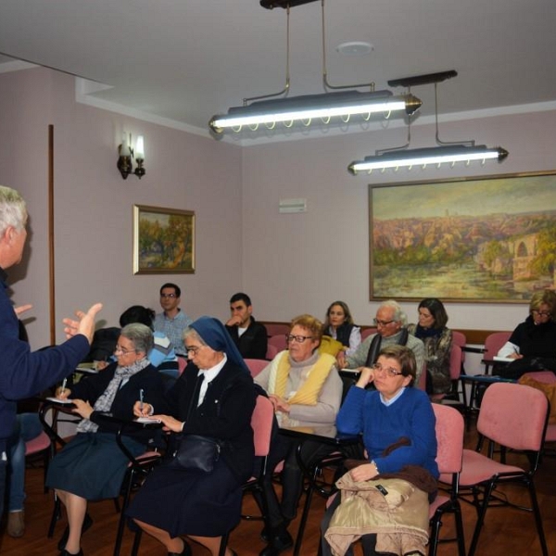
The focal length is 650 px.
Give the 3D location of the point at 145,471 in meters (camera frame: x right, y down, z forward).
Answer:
(-0.74, 1.09, 3.67)

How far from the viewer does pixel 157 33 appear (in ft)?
15.8

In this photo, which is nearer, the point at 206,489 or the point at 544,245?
the point at 206,489

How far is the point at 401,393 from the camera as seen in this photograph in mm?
3230

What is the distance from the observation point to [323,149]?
8219 millimetres

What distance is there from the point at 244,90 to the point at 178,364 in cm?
275

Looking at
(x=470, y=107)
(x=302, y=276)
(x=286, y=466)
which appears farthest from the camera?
(x=302, y=276)

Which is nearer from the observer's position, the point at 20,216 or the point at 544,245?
the point at 20,216

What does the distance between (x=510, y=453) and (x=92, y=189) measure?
4.64 m

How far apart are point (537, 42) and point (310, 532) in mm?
4021

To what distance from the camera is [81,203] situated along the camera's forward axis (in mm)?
6371

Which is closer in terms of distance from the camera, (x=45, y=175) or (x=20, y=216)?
(x=20, y=216)

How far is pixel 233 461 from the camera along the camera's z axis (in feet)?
10.7

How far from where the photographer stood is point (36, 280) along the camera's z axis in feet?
19.9

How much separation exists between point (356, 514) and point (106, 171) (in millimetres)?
4846

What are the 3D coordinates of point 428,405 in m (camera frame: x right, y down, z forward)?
(0.72, 0.61, 3.12)

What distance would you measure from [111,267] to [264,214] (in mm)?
2553

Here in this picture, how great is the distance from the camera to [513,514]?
167 inches

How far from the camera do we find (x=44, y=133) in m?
6.03

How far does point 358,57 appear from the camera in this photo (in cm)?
539

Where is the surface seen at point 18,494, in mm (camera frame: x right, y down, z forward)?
(-1591, 1329, 4000)

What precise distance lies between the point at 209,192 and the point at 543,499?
205 inches

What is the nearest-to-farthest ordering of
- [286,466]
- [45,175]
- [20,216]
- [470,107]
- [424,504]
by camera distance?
[20,216] → [424,504] → [286,466] → [45,175] → [470,107]
